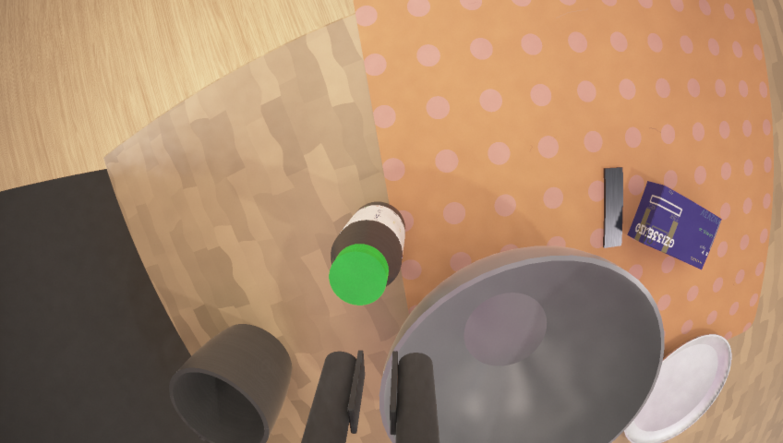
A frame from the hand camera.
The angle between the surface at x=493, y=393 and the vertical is 50 deg.
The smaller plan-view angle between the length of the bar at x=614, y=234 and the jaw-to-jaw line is 84 deg.
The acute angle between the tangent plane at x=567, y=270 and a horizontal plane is 49 deg.
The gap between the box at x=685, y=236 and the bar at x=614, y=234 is 0.007 m.
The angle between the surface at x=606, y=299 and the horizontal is 54 deg.
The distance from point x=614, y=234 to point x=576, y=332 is 0.089 m.
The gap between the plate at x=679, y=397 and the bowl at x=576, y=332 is 0.095 m.
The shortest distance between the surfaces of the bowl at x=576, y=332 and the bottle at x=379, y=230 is 0.022 m.
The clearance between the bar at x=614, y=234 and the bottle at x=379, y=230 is 0.166 m.
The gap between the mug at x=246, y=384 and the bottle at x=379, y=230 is 0.118 m.
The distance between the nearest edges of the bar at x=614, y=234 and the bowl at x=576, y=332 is 0.044 m.
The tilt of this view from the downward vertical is 14 deg.
